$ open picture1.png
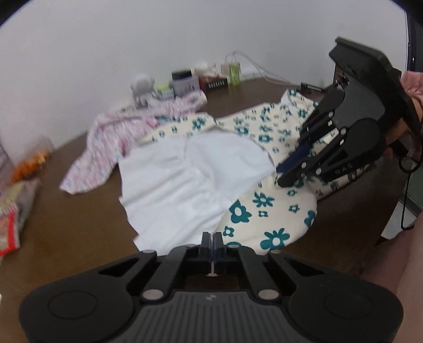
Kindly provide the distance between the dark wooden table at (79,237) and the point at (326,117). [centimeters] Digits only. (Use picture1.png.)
39.6
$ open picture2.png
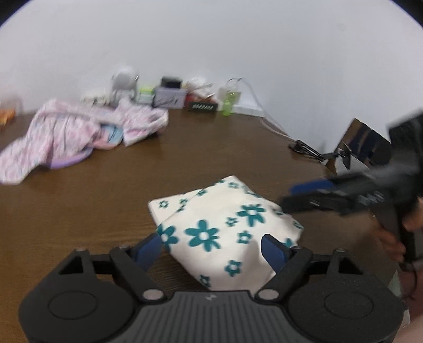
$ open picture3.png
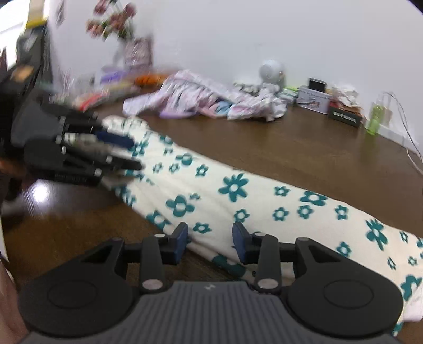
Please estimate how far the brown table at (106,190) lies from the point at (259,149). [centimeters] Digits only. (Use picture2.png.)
38.7
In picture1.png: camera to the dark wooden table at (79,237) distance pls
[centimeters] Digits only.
25.8
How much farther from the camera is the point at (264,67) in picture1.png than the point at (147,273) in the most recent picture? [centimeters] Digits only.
77.6
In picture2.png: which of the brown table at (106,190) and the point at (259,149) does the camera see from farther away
point at (259,149)
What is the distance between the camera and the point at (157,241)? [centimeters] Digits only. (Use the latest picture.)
8.8
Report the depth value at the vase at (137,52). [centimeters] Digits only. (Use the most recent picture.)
78.1
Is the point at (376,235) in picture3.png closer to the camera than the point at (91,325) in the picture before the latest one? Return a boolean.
false
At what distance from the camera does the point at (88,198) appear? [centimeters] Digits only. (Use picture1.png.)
32.4
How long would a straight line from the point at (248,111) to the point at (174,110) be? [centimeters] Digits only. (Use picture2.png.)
30.9
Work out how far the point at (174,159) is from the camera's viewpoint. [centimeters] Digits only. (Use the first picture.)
34.5
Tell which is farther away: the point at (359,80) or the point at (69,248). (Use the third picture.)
point at (359,80)
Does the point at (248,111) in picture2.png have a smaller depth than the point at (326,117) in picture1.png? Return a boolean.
false
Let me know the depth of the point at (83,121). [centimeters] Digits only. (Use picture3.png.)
20.4
